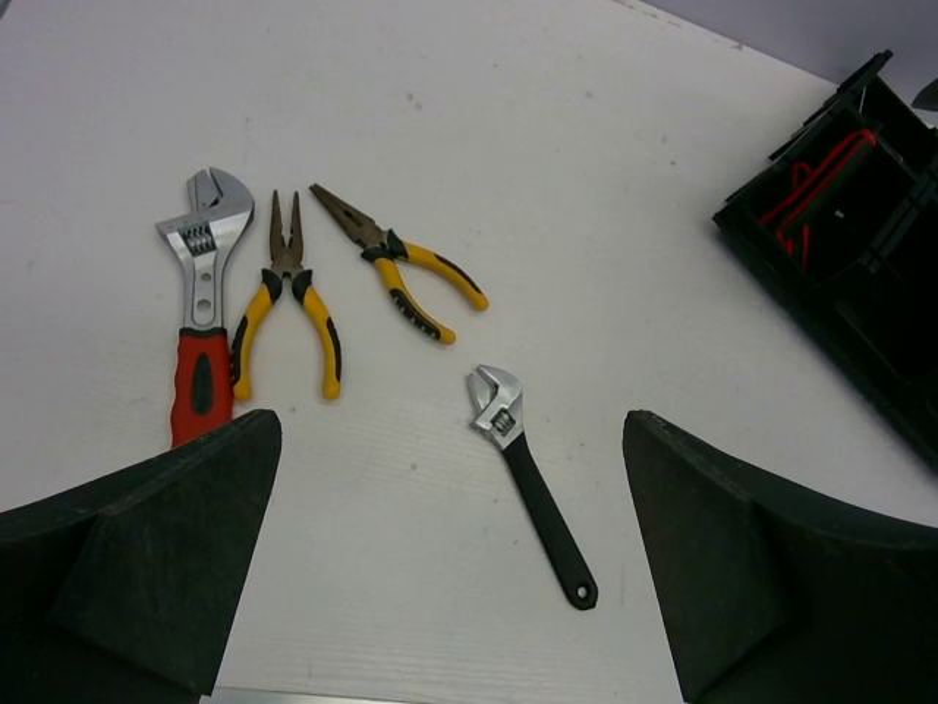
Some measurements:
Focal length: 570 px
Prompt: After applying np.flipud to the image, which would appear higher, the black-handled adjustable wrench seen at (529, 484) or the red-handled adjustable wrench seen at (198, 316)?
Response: the black-handled adjustable wrench

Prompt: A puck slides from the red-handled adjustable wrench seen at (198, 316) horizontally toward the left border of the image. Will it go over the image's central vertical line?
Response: no

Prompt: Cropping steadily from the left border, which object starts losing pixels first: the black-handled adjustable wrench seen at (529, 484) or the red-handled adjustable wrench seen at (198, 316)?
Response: the red-handled adjustable wrench

